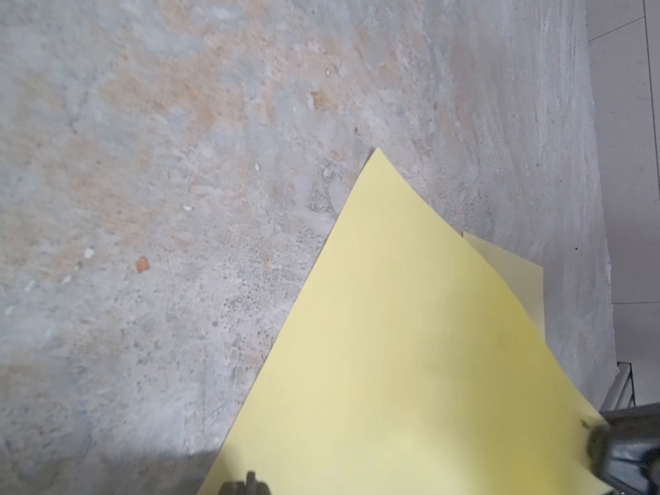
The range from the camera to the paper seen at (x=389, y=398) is 5.3 in.
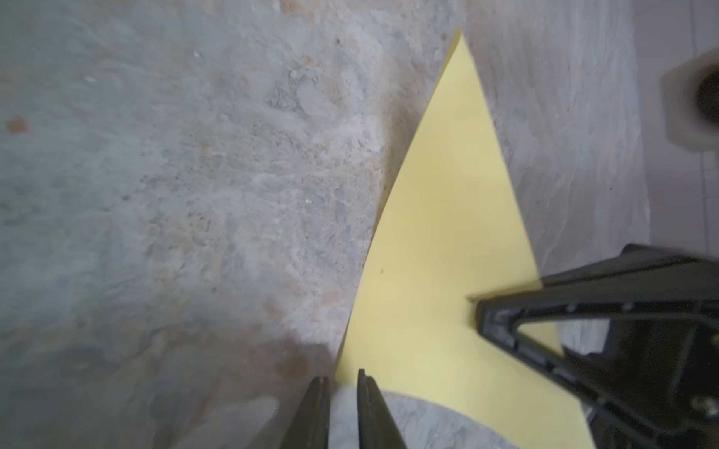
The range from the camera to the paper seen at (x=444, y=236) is 4.8 in.
